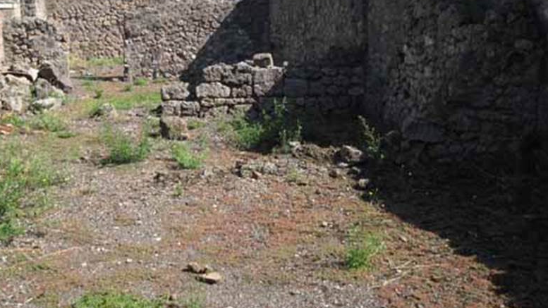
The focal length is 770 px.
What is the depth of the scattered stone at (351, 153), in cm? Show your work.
Edges: (335, 151), (364, 160)
True size ≈ 37.8 cm
Size in the image = √((364 − 335)² + (160 − 151)²) = 30 px
Depth = focal length × true size / size in the image = 770 × 37.8 / 30 = 970.2 cm
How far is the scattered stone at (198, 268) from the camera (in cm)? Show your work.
Edges: (185, 264), (211, 271)
True size ≈ 20.8 cm
Size in the image = √((211 − 185)² + (271 − 264)²) = 27 px
Depth = focal length × true size / size in the image = 770 × 20.8 / 27 = 593.2 cm
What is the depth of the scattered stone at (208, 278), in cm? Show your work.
Edges: (196, 277), (221, 277)
True size ≈ 19.8 cm
Size in the image = 221 − 196 = 25 px
Depth = focal length × true size / size in the image = 770 × 19.8 / 25 = 609.8 cm
